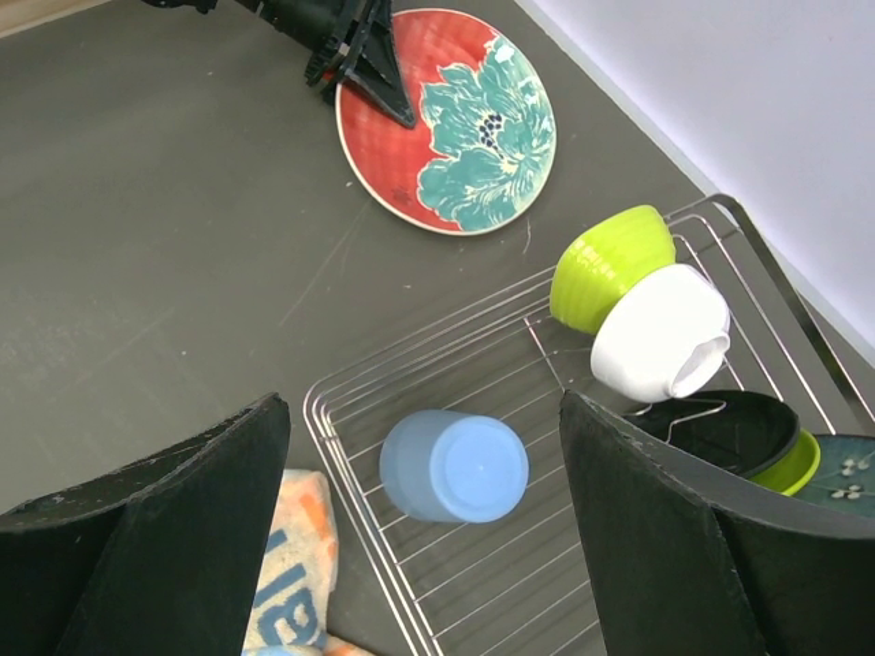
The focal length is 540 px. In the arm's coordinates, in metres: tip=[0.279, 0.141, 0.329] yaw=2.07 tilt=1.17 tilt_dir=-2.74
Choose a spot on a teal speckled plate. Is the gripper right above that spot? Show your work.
Teal speckled plate: at (848, 472)
Going straight down, the gripper lands at: (342, 462)
Gap right in the picture ≈ 0.363 m
Gap up in the picture ≈ -0.010 m
Picture right, in the arm's axes = (cos(yaw), sin(yaw)) = (cos(2.07), sin(2.07)) = (-0.479, 0.878)
Picture up, in the arm's axes = (-sin(yaw), cos(yaw)) = (-0.878, -0.479)
Move = gap right × picture right + gap up × picture up = 0.363 × (-0.479, 0.878) + (-0.010) × (-0.878, -0.479) = (-0.165, 0.324) m
Goal = tip + move = (0.279, 0.141) + (-0.165, 0.324) = (0.114, 0.465) m
Length of the move = √((-0.165)² + 0.324²) = 0.364 m
Lined up (within 0.02 m)? 0.364 ≥ 0.02, so no
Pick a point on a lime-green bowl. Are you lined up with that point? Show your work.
Lime-green bowl: at (611, 264)
Going straight down, the gripper lands at: (342, 462)
Gap right in the picture ≈ 0.171 m
Gap up in the picture ≈ 0.131 m
Picture right, in the arm's axes = (cos(yaw), sin(yaw)) = (cos(2.07), sin(2.07)) = (-0.479, 0.878)
Picture up, in the arm's axes = (-sin(yaw), cos(yaw)) = (-0.878, -0.479)
Move = gap right × picture right + gap up × picture up = 0.171 × (-0.479, 0.878) + 0.131 × (-0.878, -0.479) = (-0.197, 0.087) m
Goal = tip + move = (0.279, 0.141) + (-0.197, 0.087) = (0.082, 0.228) m
Length of the move = √((-0.197)² + 0.087²) = 0.215 m
Lined up (within 0.02 m)? 0.215 ≥ 0.02, so no
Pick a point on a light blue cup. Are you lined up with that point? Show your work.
Light blue cup: at (454, 466)
Going straight down, the gripper lands at: (342, 462)
Gap right in the picture ≈ 0.053 m
Gap up in the picture ≈ -0.009 m
Picture right, in the arm's axes = (cos(yaw), sin(yaw)) = (cos(2.07), sin(2.07)) = (-0.479, 0.878)
Picture up, in the arm's axes = (-sin(yaw), cos(yaw)) = (-0.878, -0.479)
Move = gap right × picture right + gap up × picture up = 0.053 × (-0.479, 0.878) + (-0.009) × (-0.878, -0.479) = (-0.017, 0.051) m
Goal = tip + move = (0.279, 0.141) + (-0.017, 0.051) = (0.262, 0.192) m
Length of the move = √((-0.017)² + 0.051²) = 0.054 m
Lined up (within 0.02 m)? 0.054 ≥ 0.02, so no
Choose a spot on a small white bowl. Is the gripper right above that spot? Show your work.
Small white bowl: at (662, 332)
Going straight down, the gripper lands at: (342, 462)
Gap right in the picture ≈ 0.200 m
Gap up in the picture ≈ 0.081 m
Picture right, in the arm's axes = (cos(yaw), sin(yaw)) = (cos(2.07), sin(2.07)) = (-0.479, 0.878)
Picture up, in the arm's axes = (-sin(yaw), cos(yaw)) = (-0.878, -0.479)
Move = gap right × picture right + gap up × picture up = 0.200 × (-0.479, 0.878) + 0.081 × (-0.878, -0.479) = (-0.167, 0.137) m
Goal = tip + move = (0.279, 0.141) + (-0.167, 0.137) = (0.112, 0.278) m
Length of the move = √((-0.167)² + 0.137²) = 0.216 m
Lined up (within 0.02 m)? 0.216 ≥ 0.02, so no
